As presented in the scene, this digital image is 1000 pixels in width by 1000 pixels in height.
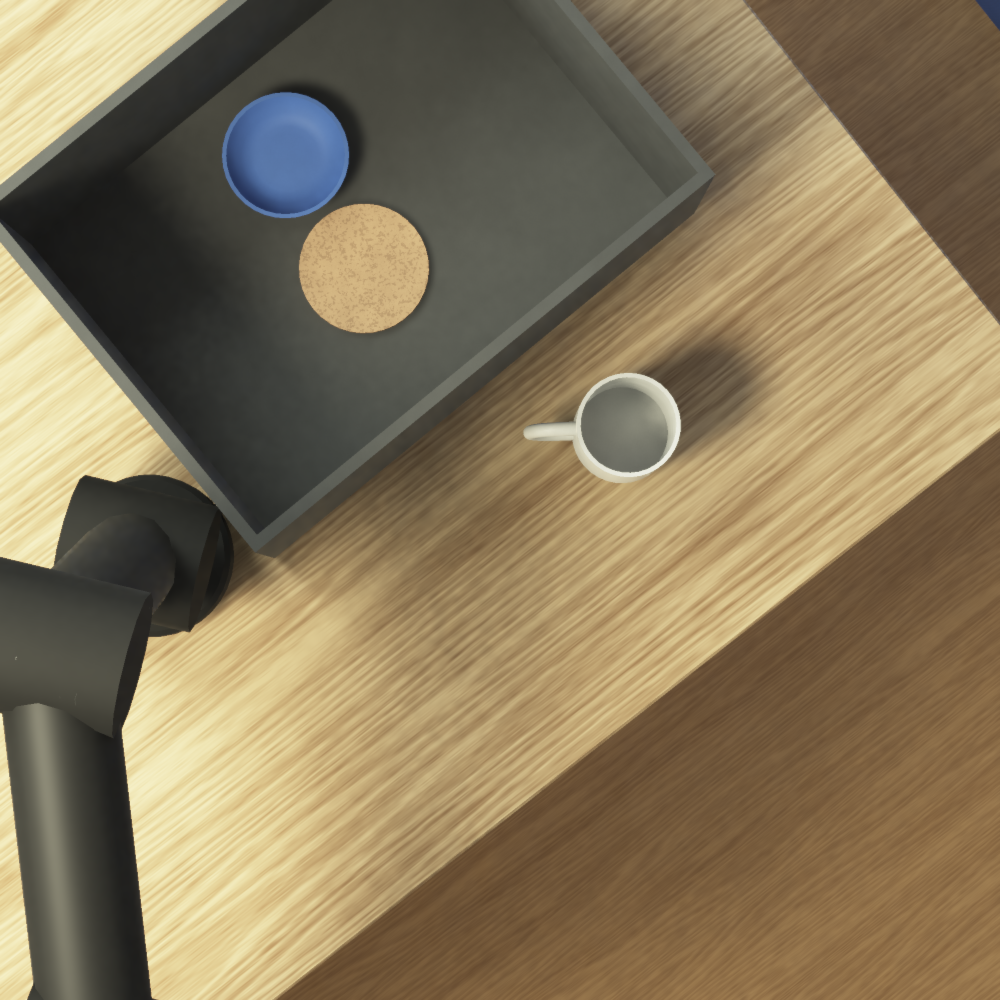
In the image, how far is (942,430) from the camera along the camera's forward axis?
1920mm

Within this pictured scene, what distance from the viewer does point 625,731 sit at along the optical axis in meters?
2.57

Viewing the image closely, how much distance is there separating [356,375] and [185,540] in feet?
0.70

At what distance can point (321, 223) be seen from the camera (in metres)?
1.92

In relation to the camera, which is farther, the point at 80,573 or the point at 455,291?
the point at 455,291

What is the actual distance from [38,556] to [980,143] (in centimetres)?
113.7

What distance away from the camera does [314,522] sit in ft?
6.19

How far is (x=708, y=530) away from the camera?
191.5 centimetres

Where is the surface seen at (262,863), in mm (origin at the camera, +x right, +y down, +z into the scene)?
(-173, 265, 1901)

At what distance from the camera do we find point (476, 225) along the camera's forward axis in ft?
6.30

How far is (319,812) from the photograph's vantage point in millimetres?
1903

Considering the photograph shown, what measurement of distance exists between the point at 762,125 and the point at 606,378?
0.802 ft

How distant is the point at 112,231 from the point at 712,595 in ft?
1.69

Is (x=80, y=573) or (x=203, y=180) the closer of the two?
(x=80, y=573)

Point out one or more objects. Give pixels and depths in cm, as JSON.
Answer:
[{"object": "mug", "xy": [619, 428], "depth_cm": 191.3}]

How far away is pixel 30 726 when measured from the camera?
151.6 cm

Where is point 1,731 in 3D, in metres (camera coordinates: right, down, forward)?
(-0.364, 0.169, 1.903)
